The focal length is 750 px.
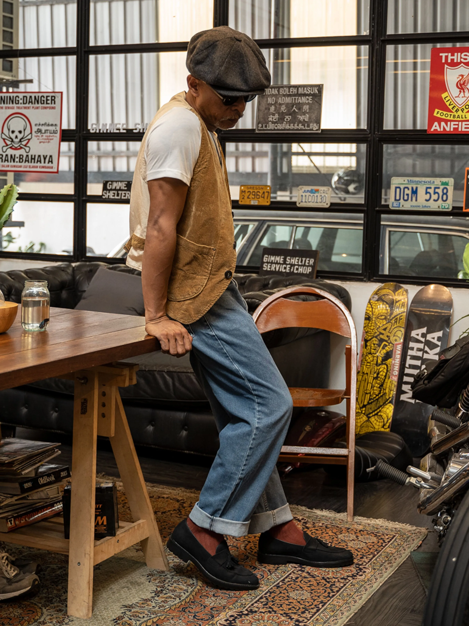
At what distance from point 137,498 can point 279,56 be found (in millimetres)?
3005

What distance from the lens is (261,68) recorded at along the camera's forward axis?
2.07 meters

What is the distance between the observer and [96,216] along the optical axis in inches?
196

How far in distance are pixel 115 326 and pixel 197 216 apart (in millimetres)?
419

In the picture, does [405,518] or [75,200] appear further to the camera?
[75,200]

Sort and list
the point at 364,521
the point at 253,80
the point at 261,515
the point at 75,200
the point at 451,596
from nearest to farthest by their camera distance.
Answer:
the point at 451,596, the point at 253,80, the point at 261,515, the point at 364,521, the point at 75,200

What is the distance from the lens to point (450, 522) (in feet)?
6.37

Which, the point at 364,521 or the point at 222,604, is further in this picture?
the point at 364,521

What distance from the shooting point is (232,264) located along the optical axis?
219cm

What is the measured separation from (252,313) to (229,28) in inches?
56.5

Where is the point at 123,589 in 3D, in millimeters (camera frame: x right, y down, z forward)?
(-339, 847, 2285)

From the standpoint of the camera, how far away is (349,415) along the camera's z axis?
3035mm

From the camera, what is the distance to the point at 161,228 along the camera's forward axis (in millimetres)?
2041

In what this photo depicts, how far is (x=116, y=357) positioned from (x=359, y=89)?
9.55 feet

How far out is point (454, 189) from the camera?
4.06m

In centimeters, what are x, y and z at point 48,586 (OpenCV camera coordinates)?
(-58, 84, 230)

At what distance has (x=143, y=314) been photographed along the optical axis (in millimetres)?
4113

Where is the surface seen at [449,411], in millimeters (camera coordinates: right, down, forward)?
(848, 388, 2943)

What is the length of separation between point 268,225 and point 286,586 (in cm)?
259

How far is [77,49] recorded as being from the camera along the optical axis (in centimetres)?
497

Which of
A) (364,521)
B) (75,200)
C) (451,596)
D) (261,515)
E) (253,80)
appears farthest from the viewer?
(75,200)

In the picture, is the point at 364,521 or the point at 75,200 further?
the point at 75,200

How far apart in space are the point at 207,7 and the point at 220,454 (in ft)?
10.9
